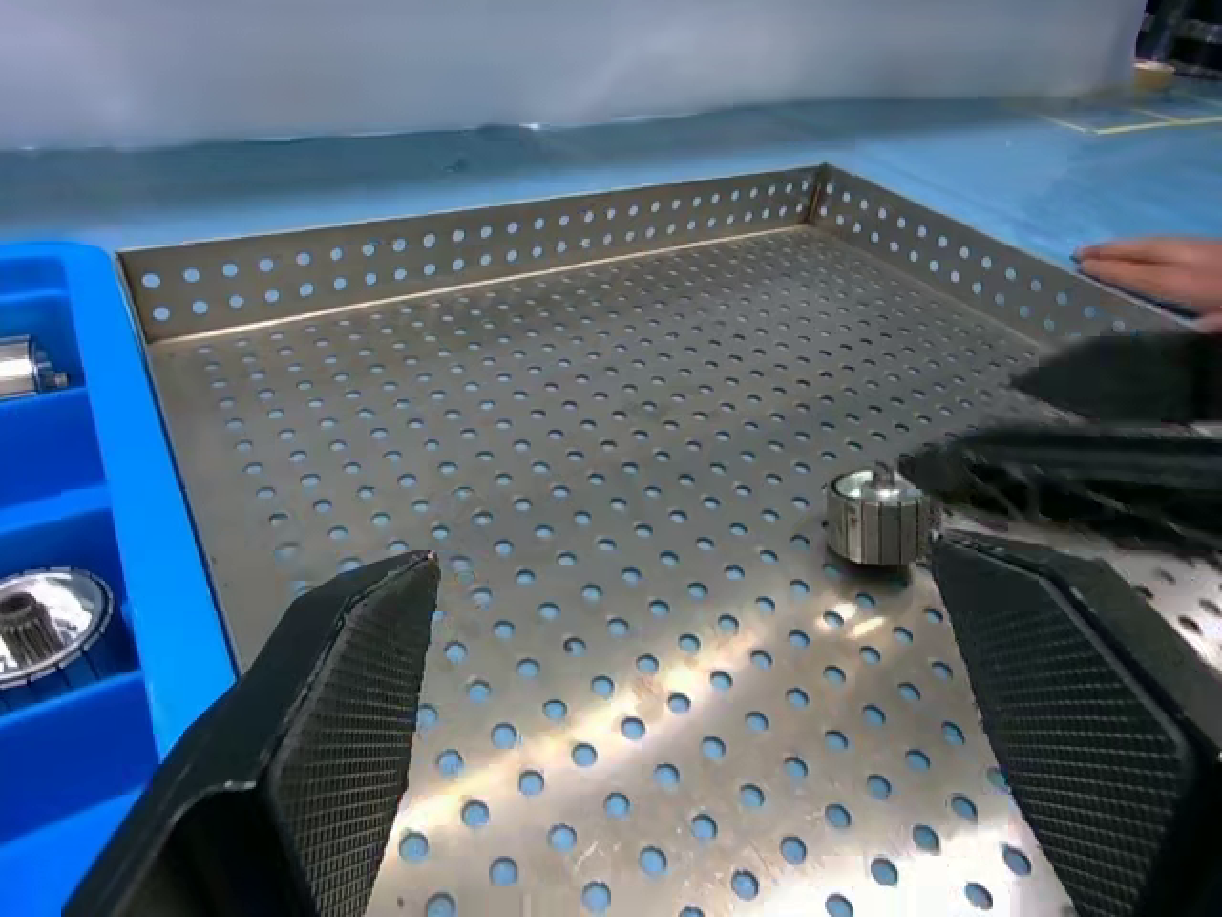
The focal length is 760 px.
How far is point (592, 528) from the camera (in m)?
0.252
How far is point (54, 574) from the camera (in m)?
0.191
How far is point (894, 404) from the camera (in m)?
0.338
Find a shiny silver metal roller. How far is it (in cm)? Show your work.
Location: (881, 520)
Edge pixels: (827, 514), (934, 514)
Size in pixels = 934 − 827 = 107 px
Physical size ≈ 3.3 cm
Depth = focal length × physical size / size in pixels = 760 × 3.3 / 107 = 23.4 cm
